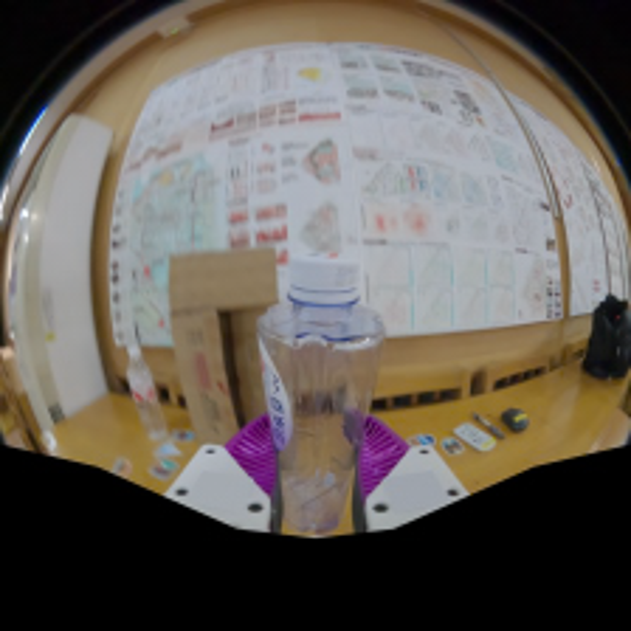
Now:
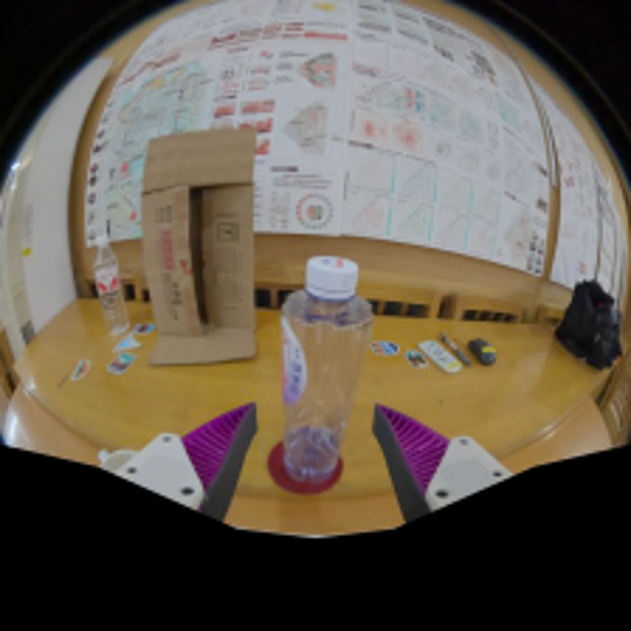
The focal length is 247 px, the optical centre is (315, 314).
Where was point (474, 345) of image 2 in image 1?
[507, 416]
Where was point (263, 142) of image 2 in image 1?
[282, 251]
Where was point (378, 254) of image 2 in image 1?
[407, 349]
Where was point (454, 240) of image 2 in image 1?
[477, 317]
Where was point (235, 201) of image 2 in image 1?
hidden
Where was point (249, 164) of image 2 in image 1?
[272, 285]
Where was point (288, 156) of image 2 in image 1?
[308, 265]
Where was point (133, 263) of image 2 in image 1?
[166, 369]
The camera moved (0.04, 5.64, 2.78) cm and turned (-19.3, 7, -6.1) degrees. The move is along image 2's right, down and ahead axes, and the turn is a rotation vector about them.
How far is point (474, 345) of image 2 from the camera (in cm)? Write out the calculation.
Same point in image 1: (507, 416)
Lens distortion: too large to triangulate
Depth by eye ≈ 49.0 cm
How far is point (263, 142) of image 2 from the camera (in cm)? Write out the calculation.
Same point in image 1: (282, 251)
Lens distortion: too large to triangulate
Depth by eye ≈ 47.0 cm
